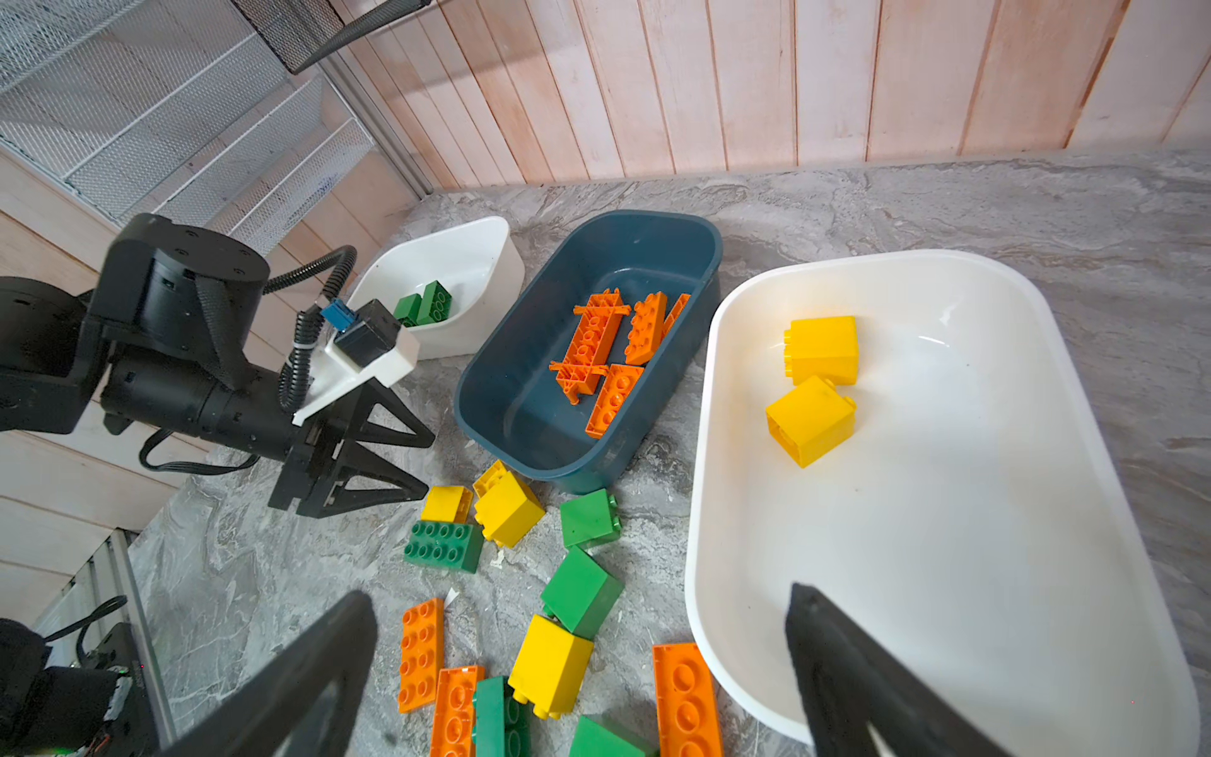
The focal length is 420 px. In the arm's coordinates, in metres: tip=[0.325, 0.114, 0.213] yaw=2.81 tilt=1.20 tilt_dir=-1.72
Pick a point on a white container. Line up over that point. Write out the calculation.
White container: pixel (960, 529)
Spot straight below the gripper: (717, 686)
Gap right in the picture ~ 0.141 m
Gap up in the picture ~ 0.060 m
Picture right, in the arm's axes = (cos(yaw), sin(yaw)) = (cos(2.81), sin(2.81)) = (-0.946, 0.326)
Picture up, in the arm's axes = (-sin(yaw), cos(yaw)) = (-0.326, -0.946)
Move = gap right * picture right + gap up * picture up = 0.141 * (-0.946, 0.326) + 0.060 * (-0.326, -0.946) = (-0.153, -0.011) m
New position = tip + move = (0.325, 0.114) + (-0.153, -0.011) = (0.172, 0.103) m
Distance to move = sqrt((-0.153)**2 + (-0.011)**2) = 0.153 m
Lined up already (within 0.02 m)? 0.153 >= 0.02, so no
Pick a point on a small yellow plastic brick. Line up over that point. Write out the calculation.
Small yellow plastic brick: pixel (809, 419)
Spot straight below the gripper: (717, 686)
Gap right in the picture ~ 0.087 m
Gap up in the picture ~ 0.123 m
Picture right, in the arm's axes = (cos(yaw), sin(yaw)) = (cos(2.81), sin(2.81)) = (-0.946, 0.326)
Picture up, in the arm's axes = (-sin(yaw), cos(yaw)) = (-0.326, -0.946)
Move = gap right * picture right + gap up * picture up = 0.087 * (-0.946, 0.326) + 0.123 * (-0.326, -0.946) = (-0.122, -0.088) m
New position = tip + move = (0.325, 0.114) + (-0.122, -0.088) = (0.203, 0.026) m
Distance to move = sqrt((-0.122)**2 + (-0.088)**2) = 0.150 m
Lined up already (within 0.02 m)? 0.150 >= 0.02, so no
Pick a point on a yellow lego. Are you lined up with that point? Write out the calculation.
Yellow lego: pixel (552, 658)
Spot straight below the gripper: (717, 686)
Gap right in the picture ~ -0.090 m
Gap up in the picture ~ 0.016 m
Picture right, in the arm's axes = (cos(yaw), sin(yaw)) = (cos(2.81), sin(2.81)) = (-0.946, 0.326)
Picture up, in the arm's axes = (-sin(yaw), cos(yaw)) = (-0.326, -0.946)
Move = gap right * picture right + gap up * picture up = -0.090 * (-0.946, 0.326) + 0.016 * (-0.326, -0.946) = (0.080, -0.044) m
New position = tip + move = (0.325, 0.114) + (0.080, -0.044) = (0.405, 0.070) m
Distance to move = sqrt(0.080**2 + (-0.044)**2) = 0.091 m
Lined up (within 0.02 m)? 0.091 >= 0.02, so no
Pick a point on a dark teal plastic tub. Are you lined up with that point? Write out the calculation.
Dark teal plastic tub: pixel (636, 250)
Spot straight below the gripper: (717, 686)
Gap right in the picture ~ -0.004 m
Gap up in the picture ~ 0.334 m
Picture right, in the arm's axes = (cos(yaw), sin(yaw)) = (cos(2.81), sin(2.81)) = (-0.946, 0.326)
Picture up, in the arm's axes = (-sin(yaw), cos(yaw)) = (-0.326, -0.946)
Move = gap right * picture right + gap up * picture up = -0.004 * (-0.946, 0.326) + 0.334 * (-0.326, -0.946) = (-0.105, -0.317) m
New position = tip + move = (0.325, 0.114) + (-0.105, -0.317) = (0.220, -0.203) m
Distance to move = sqrt((-0.105)**2 + (-0.317)**2) = 0.334 m
Lined up (within 0.02 m)? 0.334 >= 0.02, so no
